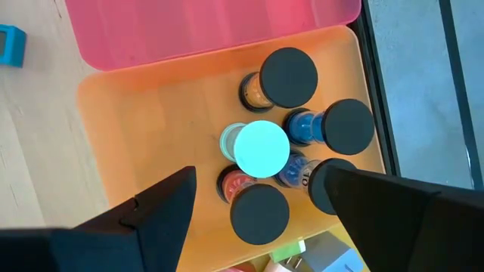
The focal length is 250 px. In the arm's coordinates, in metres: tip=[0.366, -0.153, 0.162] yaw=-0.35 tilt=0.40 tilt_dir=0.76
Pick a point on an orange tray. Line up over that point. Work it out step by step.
Orange tray: at (151, 120)
Where the gripper would land: (236, 159)
Error right in the image ≈ -0.076 m
Error up in the image ≈ 0.034 m
Image right, in the arm's axes = (cos(yaw), sin(yaw)) = (cos(-0.35), sin(-0.35)) = (0.939, -0.343)
Image up, in the arm's axes = (-sin(yaw), cos(yaw)) = (0.343, 0.939)
Move = error right × image right + error up × image up = -0.076 × (0.939, -0.343) + 0.034 × (0.343, 0.939) = (-0.060, 0.058) m
Goal = tip + move = (0.366, -0.153) + (-0.060, 0.058) = (0.306, -0.095) m
Distance to move = √((-0.060)² + 0.058²) = 0.083 m
Lined up before moving (within 0.02 m)? 0.083 ≥ 0.02, so no
